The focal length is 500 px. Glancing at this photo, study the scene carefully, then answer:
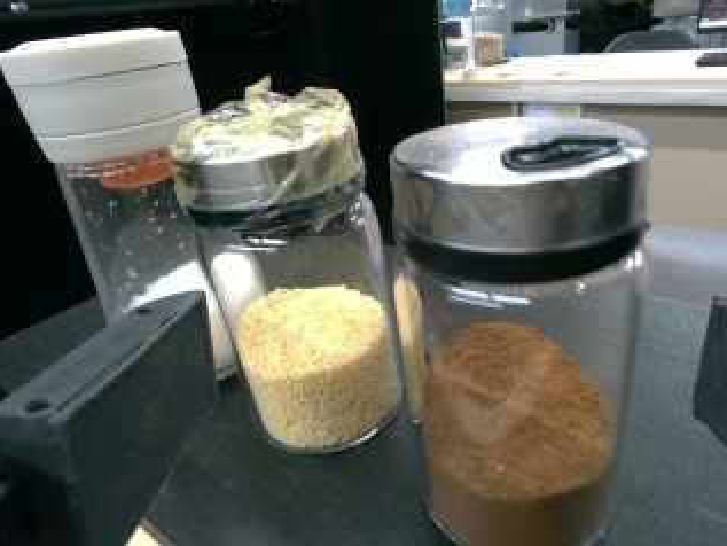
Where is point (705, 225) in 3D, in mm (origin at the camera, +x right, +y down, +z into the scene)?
(976, -135, 1340)

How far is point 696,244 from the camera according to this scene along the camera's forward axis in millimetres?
1930

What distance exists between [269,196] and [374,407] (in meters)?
0.085

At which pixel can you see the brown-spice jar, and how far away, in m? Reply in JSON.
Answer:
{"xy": [521, 331], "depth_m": 0.098}

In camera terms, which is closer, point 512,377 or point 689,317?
point 512,377

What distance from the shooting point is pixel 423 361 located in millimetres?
118

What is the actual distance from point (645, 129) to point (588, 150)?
150.8 centimetres

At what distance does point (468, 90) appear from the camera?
64.74 inches

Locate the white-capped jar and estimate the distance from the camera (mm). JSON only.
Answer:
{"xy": [120, 170], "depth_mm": 179}

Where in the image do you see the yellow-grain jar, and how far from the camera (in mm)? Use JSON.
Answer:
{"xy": [303, 283], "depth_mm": 149}

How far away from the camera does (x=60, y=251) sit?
3.800 feet

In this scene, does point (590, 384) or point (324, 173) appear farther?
point (324, 173)

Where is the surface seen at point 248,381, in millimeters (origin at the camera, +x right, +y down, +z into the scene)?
(-40, 38, 179)

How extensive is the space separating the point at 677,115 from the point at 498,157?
148.3 cm

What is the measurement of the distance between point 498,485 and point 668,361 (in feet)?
0.374

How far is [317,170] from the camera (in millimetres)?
137

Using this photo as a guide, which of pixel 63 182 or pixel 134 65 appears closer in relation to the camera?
pixel 134 65

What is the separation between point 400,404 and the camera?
19.2 cm

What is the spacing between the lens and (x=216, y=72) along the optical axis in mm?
1336

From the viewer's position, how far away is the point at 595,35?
449.8 cm
